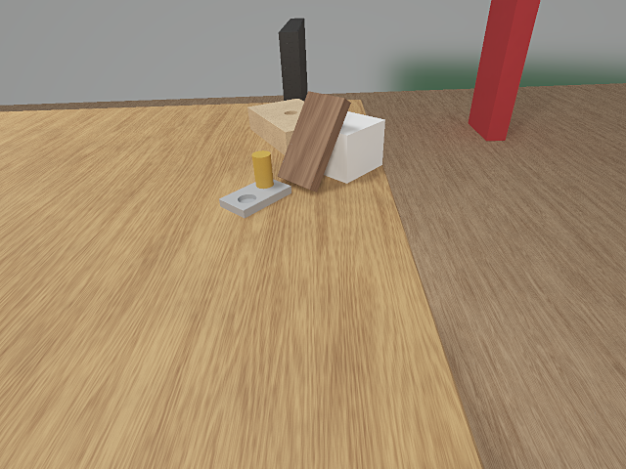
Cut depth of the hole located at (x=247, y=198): 0.6 centimetres
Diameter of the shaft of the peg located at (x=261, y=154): 2.3 centimetres
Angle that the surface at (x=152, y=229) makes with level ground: 0 deg
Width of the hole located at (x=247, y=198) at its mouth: 2.3 centimetres
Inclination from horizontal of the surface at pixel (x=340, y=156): 90 deg
